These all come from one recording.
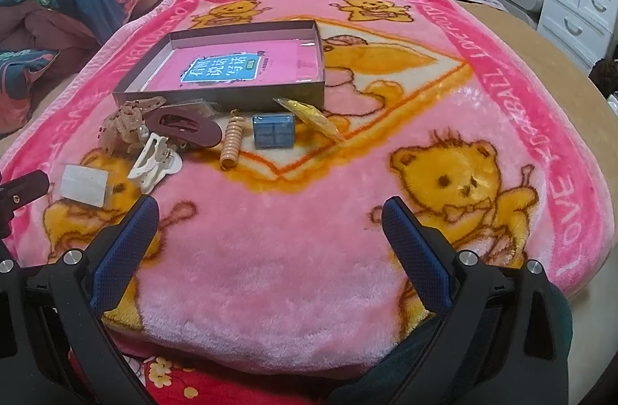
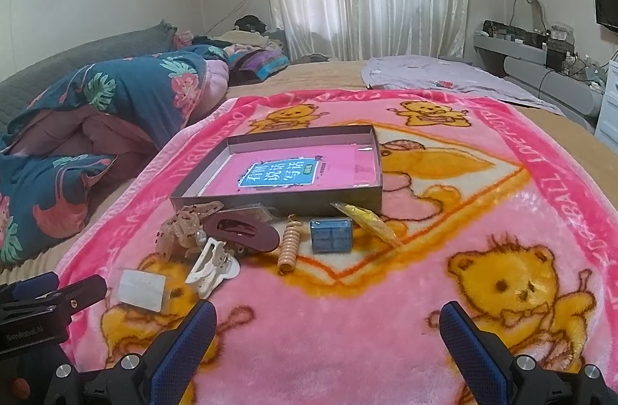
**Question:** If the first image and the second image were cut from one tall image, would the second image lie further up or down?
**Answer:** up

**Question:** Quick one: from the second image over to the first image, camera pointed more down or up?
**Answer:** down

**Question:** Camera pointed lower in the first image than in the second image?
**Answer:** yes

